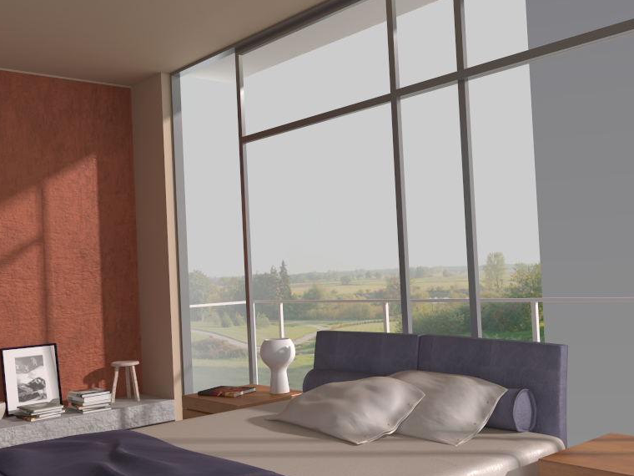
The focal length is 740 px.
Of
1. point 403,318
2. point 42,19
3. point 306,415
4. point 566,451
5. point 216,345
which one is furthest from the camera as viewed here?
point 216,345

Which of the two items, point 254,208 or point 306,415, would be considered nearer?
point 306,415

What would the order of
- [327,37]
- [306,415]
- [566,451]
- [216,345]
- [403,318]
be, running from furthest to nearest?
[216,345], [327,37], [403,318], [306,415], [566,451]

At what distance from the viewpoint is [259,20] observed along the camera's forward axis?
17.7 feet

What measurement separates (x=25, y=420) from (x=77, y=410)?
417 mm

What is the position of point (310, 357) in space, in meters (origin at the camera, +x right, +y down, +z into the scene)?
(-0.19, 3.79, 23.33)

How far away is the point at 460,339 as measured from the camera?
370 centimetres

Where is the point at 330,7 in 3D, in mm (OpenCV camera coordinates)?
(95, -1575, 5101)

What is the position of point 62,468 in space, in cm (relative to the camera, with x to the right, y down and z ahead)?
(-99, 90, 289)

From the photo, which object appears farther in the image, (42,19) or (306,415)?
(42,19)

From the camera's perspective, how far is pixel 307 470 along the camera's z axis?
277 cm

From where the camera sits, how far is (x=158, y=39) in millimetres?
5726

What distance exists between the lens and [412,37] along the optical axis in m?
23.9

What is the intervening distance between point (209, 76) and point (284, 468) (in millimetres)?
4725

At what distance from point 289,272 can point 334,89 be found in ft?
19.8

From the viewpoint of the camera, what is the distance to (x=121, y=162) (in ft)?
22.7

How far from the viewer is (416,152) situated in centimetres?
2372

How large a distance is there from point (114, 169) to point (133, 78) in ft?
2.78

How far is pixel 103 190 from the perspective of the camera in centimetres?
679

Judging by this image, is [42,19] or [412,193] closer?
[42,19]

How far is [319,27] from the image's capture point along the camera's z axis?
5600 millimetres

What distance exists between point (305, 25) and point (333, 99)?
18.7 m

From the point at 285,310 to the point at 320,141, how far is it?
18.0 ft
